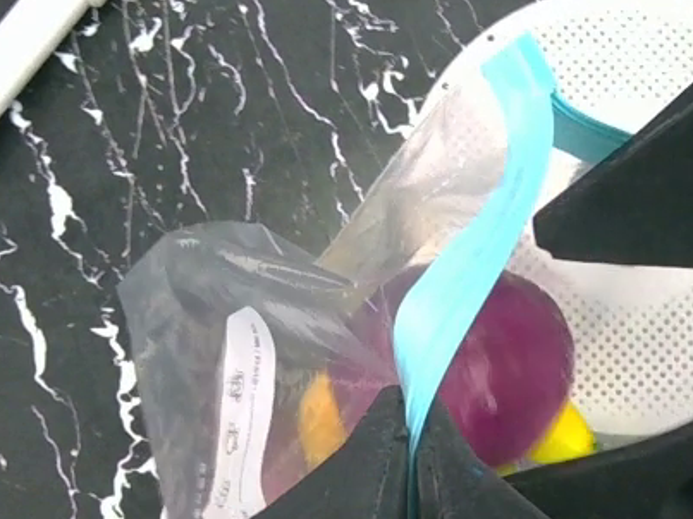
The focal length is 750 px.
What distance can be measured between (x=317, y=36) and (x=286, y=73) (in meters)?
0.026

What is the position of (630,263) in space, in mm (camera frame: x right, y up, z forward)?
(76, -1, 193)

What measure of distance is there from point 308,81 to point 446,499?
13.55 inches

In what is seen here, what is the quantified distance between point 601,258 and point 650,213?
0.071 ft

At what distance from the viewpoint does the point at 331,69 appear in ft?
1.335

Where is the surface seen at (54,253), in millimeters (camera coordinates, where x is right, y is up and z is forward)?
(-151, 2, 405)

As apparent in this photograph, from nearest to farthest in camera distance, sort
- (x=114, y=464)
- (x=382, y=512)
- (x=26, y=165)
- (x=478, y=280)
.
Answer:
(x=382, y=512), (x=478, y=280), (x=114, y=464), (x=26, y=165)

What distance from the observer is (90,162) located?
41.1cm

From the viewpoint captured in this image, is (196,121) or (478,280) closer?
(478,280)

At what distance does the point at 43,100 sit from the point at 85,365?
0.469ft

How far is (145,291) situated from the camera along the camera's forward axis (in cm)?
39.2

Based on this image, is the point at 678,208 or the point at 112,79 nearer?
the point at 678,208

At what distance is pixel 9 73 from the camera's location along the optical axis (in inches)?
15.70

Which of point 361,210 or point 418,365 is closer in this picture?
point 418,365

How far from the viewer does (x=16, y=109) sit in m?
0.419

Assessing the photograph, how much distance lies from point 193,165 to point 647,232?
10.79 inches

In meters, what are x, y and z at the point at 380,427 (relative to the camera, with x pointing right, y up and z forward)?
(0.006, -0.027, 0.118)

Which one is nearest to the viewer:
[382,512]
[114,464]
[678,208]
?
[382,512]

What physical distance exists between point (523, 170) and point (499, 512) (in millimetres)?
81

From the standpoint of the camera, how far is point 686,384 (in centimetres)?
30.1

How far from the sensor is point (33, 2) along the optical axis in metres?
0.399

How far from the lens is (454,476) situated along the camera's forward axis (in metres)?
0.094

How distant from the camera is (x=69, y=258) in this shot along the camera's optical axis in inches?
15.90
